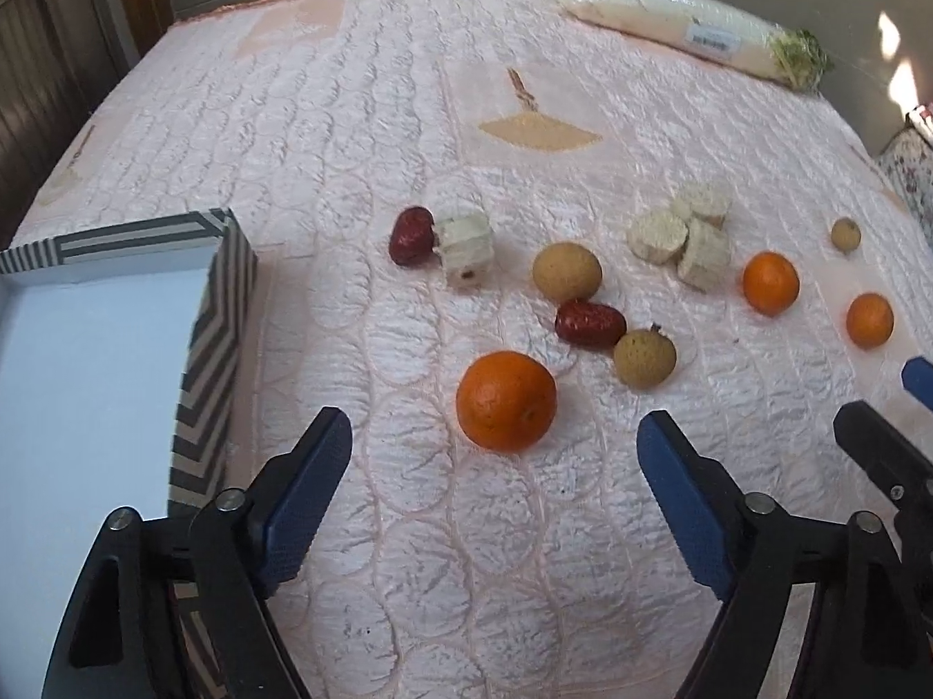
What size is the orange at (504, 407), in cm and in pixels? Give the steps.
Real size ≈ 3.2 cm
Edges: (490, 449), (522, 354)
Apparent size = √((522 − 490)² + (449 − 354)²) = 100 px
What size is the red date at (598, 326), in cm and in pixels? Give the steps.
Real size ≈ 2.9 cm
Edges: (556, 318), (626, 332)
Apparent size = √((626 − 556)² + (332 − 318)²) = 71 px
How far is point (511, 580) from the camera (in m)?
0.12
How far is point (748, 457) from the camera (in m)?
0.15
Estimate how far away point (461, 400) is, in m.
0.13
